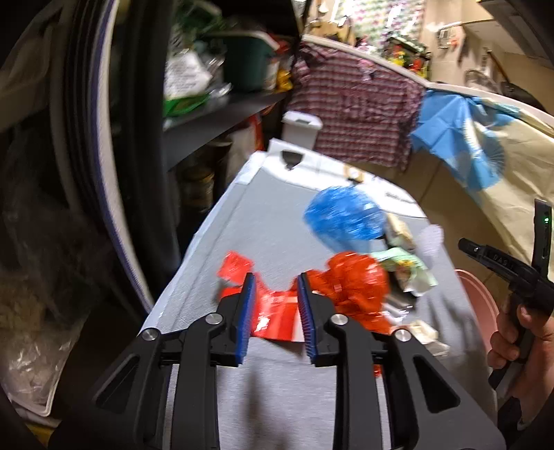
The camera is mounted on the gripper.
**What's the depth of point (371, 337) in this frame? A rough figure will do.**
~3 inches.

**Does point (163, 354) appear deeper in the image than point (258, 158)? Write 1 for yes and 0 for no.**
0

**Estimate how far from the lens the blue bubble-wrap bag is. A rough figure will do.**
~12 inches.

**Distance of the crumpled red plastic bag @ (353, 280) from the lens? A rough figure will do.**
~7 inches.

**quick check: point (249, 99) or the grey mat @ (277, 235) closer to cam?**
The grey mat @ (277, 235).

